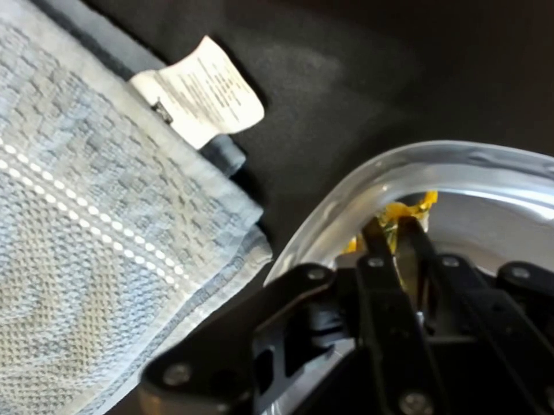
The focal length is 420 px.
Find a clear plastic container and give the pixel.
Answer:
(462, 154)

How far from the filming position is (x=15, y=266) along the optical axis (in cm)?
20.8

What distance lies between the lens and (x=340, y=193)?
0.174 m

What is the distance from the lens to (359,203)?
0.520 ft

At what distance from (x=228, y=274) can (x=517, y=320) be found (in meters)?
0.134

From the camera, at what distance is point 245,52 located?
16.7 cm

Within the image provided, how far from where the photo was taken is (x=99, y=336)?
21.5 centimetres

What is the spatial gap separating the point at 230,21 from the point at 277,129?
0.147ft

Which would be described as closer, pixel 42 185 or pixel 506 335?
pixel 506 335

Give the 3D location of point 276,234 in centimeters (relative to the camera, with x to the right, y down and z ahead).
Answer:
(0.0, 1.2, 19.7)

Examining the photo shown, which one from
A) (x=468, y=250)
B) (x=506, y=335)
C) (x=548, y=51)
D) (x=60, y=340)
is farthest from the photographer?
(x=60, y=340)

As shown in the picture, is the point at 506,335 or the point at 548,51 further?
the point at 548,51

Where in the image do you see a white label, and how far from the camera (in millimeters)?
(205, 95), 165 millimeters

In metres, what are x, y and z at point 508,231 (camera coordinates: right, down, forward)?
(0.100, 0.011, 0.175)

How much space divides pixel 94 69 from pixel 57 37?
0.050ft

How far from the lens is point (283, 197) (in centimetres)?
18.9

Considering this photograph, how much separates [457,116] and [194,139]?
10.3 centimetres

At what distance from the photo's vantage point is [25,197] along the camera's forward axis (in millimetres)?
191

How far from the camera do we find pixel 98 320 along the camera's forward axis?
0.212 metres
